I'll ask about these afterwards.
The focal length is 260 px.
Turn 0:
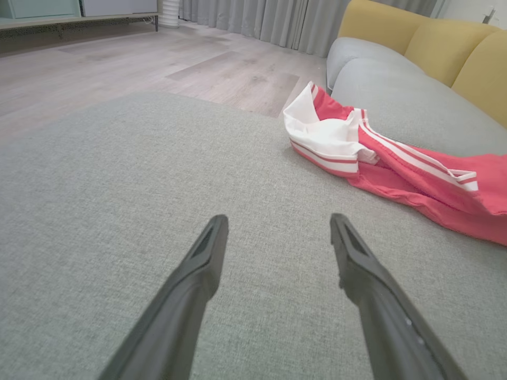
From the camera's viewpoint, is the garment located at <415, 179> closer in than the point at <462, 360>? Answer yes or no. no
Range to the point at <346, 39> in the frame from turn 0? 2228 mm
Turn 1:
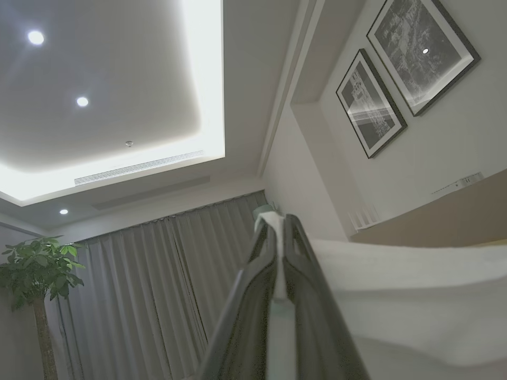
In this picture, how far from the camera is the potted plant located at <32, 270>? 2524 mm
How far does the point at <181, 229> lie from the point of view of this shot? 3749 mm
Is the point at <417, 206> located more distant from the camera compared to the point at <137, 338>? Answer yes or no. no
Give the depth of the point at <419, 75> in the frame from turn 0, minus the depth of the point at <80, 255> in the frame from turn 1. -2381 mm
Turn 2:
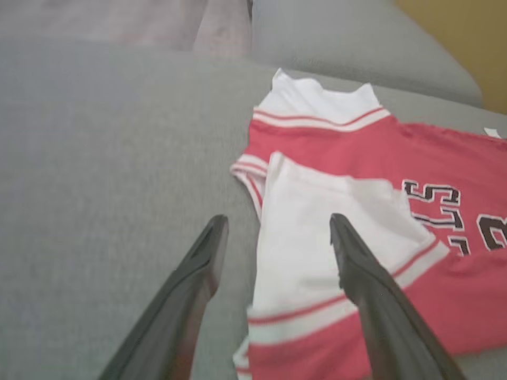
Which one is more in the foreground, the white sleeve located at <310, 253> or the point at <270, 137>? the white sleeve located at <310, 253>
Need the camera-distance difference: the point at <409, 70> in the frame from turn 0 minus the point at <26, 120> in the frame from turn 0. 215 mm
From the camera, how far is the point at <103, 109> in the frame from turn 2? 247 mm
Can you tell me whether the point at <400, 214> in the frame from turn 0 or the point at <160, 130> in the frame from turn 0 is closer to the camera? the point at <400, 214> in the frame from turn 0
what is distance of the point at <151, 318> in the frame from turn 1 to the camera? 3317 mm
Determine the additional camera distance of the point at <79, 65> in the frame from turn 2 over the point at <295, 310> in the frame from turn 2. 160 mm
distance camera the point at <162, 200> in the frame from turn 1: 3812 mm
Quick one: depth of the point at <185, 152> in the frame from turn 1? 3229 mm
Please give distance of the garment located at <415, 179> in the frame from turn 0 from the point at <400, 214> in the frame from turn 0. 37 mm
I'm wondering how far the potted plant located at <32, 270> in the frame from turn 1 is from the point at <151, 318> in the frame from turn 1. 1421 mm
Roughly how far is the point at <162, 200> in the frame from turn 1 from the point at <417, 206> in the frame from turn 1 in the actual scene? 3255 mm
